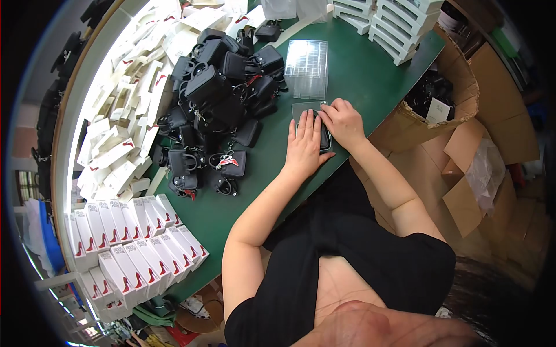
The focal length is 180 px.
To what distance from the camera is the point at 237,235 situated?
348mm

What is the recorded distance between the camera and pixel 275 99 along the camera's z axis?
475 mm

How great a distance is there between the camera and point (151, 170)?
1.850ft

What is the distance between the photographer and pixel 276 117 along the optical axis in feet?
1.571

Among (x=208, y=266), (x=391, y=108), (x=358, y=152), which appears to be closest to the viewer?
(x=358, y=152)

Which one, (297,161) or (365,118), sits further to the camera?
(365,118)

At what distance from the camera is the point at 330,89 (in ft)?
1.456

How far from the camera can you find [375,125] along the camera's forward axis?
1.412 feet

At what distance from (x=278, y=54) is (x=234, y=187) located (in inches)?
15.42

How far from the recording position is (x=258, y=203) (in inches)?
14.63

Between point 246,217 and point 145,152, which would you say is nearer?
point 246,217

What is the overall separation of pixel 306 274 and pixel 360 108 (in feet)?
1.382

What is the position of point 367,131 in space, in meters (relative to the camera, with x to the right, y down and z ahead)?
(0.226, -0.118, 0.440)

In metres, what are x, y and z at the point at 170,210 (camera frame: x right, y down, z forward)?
(-0.399, 0.126, 0.525)

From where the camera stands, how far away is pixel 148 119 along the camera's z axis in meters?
0.399

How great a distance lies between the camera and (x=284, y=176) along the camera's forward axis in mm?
386

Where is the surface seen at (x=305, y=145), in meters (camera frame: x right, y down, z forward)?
(0.047, -0.066, 0.399)

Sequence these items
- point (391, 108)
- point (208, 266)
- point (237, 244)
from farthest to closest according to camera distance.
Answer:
point (208, 266), point (391, 108), point (237, 244)

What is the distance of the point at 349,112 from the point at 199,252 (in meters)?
0.583

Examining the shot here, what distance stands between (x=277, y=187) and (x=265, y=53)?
0.362 m

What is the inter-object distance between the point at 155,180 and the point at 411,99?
3.685ft

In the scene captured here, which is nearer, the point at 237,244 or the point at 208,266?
the point at 237,244

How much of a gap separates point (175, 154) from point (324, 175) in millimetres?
395
